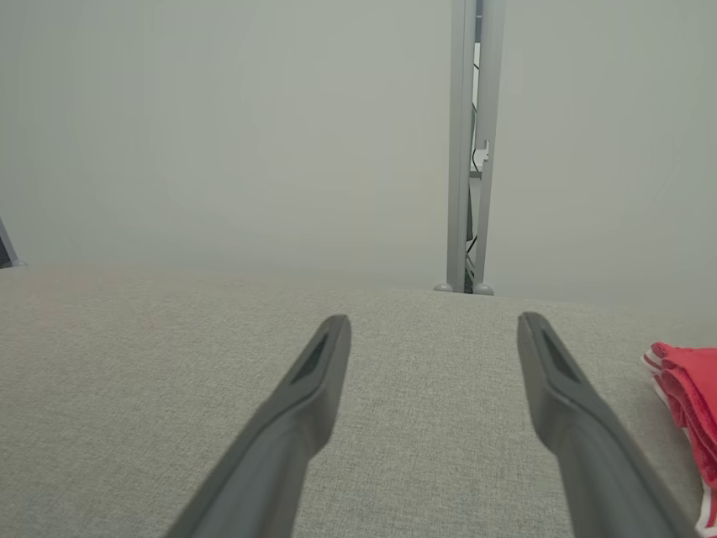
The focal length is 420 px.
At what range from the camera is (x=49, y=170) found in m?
0.931

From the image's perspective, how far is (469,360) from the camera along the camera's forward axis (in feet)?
1.136

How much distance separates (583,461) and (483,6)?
71.1 centimetres

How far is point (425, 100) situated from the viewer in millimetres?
672

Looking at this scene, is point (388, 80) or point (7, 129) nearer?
point (388, 80)

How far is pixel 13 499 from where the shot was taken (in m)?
0.271

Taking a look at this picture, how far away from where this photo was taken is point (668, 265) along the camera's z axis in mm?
648

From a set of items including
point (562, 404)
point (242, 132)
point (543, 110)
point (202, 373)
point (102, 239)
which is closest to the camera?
point (562, 404)

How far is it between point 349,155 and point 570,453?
0.718m

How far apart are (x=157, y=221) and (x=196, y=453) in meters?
0.728

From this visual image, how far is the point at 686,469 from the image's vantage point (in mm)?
227

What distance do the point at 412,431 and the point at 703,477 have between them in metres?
0.170

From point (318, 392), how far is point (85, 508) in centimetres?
25.1

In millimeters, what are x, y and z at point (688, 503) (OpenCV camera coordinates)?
(184, 133, 206)

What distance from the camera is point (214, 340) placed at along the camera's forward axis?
40.8 cm

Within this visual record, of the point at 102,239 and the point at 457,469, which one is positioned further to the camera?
the point at 102,239

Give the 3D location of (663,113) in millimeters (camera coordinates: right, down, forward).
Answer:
(470, -241, 565)

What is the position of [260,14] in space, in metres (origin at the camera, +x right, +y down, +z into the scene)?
(-0.157, -0.415, 0.692)

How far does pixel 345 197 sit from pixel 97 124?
49.9 centimetres

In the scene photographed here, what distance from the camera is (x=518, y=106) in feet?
2.102

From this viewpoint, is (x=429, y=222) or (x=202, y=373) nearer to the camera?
(x=202, y=373)

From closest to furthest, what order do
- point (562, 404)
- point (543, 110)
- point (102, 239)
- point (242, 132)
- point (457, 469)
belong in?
point (562, 404)
point (457, 469)
point (543, 110)
point (242, 132)
point (102, 239)

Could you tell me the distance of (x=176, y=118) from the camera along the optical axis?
31.85 inches
